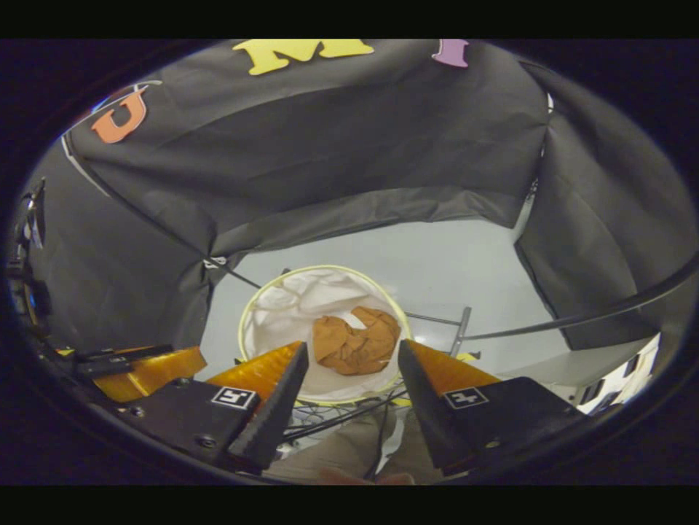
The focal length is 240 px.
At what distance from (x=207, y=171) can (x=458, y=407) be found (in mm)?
1061

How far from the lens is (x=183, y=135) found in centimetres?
57.6

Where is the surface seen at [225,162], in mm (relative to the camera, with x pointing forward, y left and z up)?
(803, 494, 476)

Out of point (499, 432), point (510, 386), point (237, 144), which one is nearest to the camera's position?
point (499, 432)

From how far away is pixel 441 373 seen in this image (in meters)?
0.10

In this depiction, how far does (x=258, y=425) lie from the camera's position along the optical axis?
64 millimetres

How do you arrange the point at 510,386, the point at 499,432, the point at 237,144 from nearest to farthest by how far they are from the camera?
the point at 499,432, the point at 510,386, the point at 237,144

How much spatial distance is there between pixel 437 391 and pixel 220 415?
0.09 m

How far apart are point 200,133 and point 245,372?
0.92 m

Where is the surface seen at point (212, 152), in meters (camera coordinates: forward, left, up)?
(0.722, 0.516, 0.499)

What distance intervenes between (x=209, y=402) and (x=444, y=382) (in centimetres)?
10.5

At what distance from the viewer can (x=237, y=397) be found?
7.4cm

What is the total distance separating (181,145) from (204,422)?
0.95 m

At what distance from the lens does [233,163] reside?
83.5 cm

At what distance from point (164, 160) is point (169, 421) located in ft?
3.14

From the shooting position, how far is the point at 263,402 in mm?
85

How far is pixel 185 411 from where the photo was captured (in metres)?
0.06

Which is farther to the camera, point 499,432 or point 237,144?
point 237,144

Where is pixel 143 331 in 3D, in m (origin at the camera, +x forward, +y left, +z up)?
(0.884, 1.125, -0.386)

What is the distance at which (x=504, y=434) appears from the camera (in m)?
0.04

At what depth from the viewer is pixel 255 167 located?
36.22 inches
